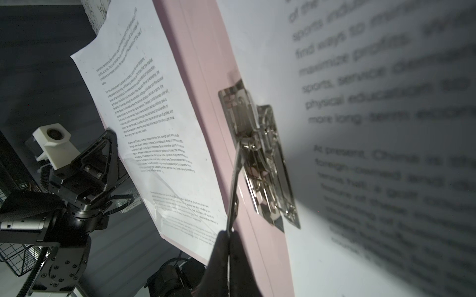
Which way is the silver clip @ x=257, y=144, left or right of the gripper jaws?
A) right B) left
A)
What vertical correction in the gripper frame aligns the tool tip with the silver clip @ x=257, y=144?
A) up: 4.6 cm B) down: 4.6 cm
A)
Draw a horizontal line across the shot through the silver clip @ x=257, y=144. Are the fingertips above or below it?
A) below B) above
A)
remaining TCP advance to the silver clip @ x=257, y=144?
2.1 cm
